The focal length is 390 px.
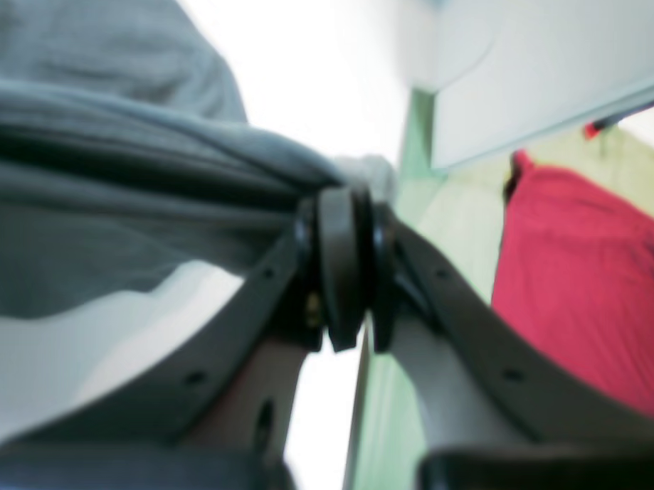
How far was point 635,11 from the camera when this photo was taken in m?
0.26

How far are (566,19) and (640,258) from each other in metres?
0.54

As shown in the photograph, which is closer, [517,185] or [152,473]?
[152,473]

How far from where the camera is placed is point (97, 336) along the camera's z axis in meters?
0.32

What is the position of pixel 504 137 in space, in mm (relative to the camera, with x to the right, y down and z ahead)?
(174, -105, 366)

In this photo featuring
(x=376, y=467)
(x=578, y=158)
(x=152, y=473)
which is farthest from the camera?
(x=578, y=158)

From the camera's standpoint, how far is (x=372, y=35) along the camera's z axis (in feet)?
1.48

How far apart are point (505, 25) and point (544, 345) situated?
41.5cm

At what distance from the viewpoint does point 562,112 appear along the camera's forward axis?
12.20 inches

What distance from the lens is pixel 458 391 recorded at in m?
0.06

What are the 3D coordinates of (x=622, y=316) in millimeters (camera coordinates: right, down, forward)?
(498, 121, 617)

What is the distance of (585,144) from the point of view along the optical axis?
0.62m

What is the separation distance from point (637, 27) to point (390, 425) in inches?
16.21

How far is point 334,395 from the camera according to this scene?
15.48 inches

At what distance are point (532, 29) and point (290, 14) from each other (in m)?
0.24

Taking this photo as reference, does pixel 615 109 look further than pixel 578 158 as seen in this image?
No

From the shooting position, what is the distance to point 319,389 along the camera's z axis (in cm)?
38.7
